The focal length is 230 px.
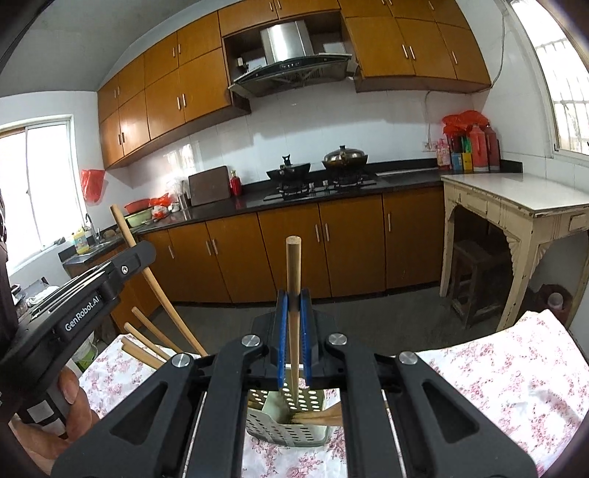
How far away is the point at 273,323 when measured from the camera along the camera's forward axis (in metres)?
0.09

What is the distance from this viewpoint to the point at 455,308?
42.51 inches

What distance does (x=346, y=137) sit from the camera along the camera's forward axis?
1.66 metres

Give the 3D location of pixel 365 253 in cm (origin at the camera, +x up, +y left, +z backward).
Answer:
(-9.2, -45.0, -138.5)

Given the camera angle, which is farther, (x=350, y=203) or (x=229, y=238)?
(x=229, y=238)

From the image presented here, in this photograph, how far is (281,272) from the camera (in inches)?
59.98

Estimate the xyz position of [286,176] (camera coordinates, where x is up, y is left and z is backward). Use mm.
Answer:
(411, 54, -1465)

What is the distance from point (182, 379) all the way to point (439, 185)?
57.83 inches

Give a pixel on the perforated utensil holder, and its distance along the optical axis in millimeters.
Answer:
[290, 427], 199 millimeters

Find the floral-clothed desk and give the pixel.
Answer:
(497,371)

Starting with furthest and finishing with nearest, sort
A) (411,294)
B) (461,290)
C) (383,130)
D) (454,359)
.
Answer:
(383,130)
(411,294)
(461,290)
(454,359)

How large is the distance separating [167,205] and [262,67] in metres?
1.57

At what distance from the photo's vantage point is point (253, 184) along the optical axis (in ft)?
6.25

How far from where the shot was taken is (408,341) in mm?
1041

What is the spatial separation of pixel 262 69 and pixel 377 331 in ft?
5.84

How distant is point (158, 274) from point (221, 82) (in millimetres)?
1658

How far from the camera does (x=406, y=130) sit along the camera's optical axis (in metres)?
1.54

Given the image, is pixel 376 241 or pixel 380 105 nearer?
pixel 376 241

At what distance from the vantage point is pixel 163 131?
148.8 centimetres
